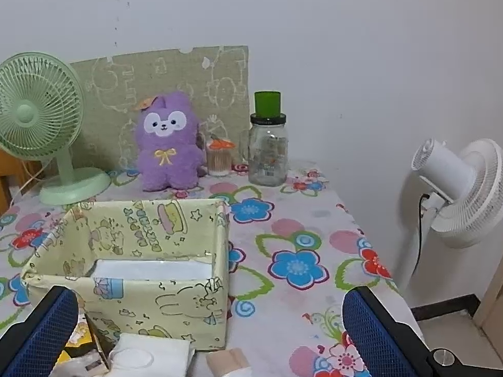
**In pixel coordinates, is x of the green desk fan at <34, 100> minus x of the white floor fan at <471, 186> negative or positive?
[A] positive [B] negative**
B

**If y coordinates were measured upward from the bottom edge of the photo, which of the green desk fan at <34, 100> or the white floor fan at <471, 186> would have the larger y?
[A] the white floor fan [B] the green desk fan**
B

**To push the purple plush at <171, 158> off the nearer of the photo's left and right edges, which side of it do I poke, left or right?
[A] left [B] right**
B

